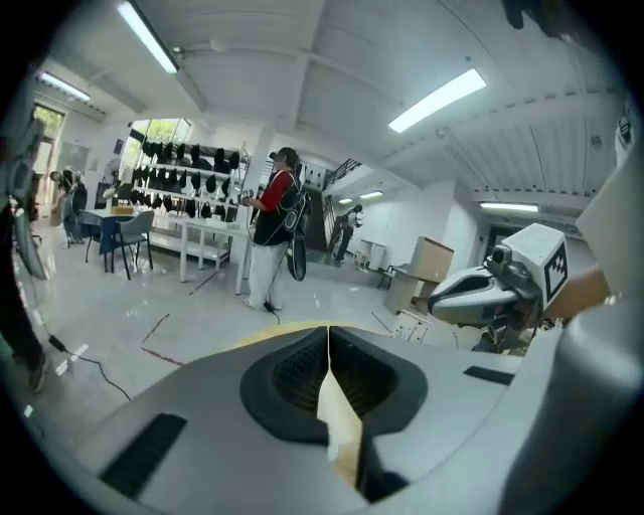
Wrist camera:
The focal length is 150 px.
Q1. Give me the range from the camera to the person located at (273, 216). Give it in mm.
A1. 1289 mm or so.

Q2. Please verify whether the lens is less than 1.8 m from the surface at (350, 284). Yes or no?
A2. no

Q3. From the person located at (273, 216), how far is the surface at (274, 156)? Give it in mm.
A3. approx 646 mm

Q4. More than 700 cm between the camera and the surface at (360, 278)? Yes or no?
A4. no

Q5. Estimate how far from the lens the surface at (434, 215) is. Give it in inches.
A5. 119.5 in or so.

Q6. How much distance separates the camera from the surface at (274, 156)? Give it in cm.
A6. About 132.0 cm.

